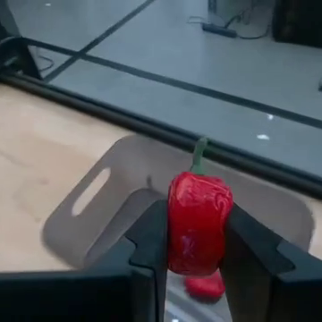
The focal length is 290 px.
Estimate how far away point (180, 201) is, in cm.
9.3
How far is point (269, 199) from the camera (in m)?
0.261
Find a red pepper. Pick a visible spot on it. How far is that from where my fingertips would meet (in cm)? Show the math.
Where the fingertips would meet: at (197, 211), depth ≈ 10.9 cm
Red pepper: at (197, 225), depth ≈ 9.1 cm
Forward = object depth - fingertip depth = 9.1 - 10.9 = -1.8 cm
Right of the fingertips ≈ -0.2 cm
Down from the fingertips ≈ 0.1 cm
Total distance = √(forward² + right² + down²) = √((-1.8)² + (-0.2)² + 0.1²) = 1.8 cm
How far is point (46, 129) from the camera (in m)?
0.422
